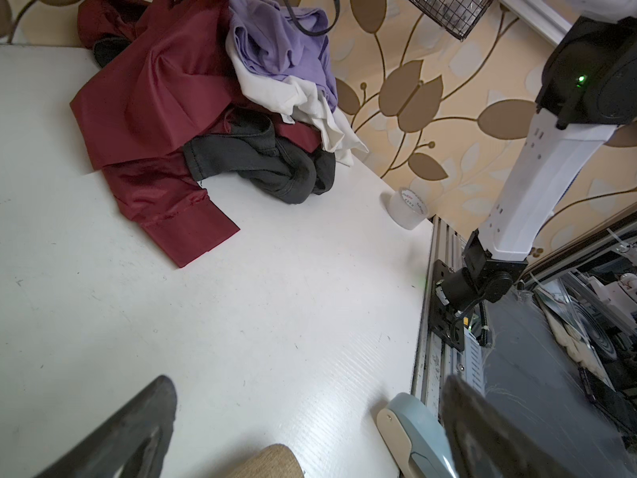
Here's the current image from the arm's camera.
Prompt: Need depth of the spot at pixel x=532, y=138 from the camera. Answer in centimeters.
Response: 34.7 centimeters

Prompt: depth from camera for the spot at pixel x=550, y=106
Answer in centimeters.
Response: 32.4 centimeters

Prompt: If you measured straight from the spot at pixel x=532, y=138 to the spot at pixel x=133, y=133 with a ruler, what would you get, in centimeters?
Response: 49.8 centimeters

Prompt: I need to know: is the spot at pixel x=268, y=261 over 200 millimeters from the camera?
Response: yes

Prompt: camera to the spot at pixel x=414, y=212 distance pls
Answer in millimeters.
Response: 602 millimeters

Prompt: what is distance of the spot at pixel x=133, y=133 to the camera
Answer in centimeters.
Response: 31.9 centimeters

